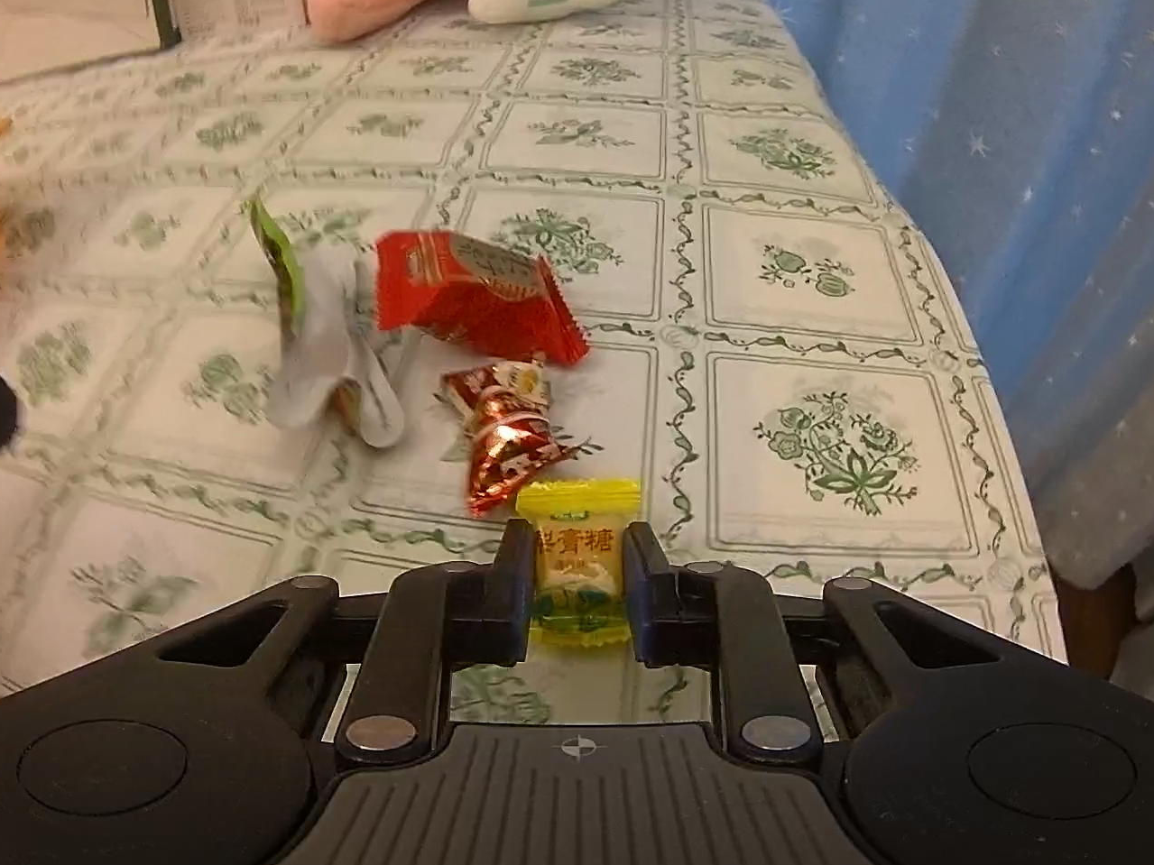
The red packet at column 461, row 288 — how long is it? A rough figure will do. The longest visible dimension of the red packet at column 461, row 288 is 65 millimeters.
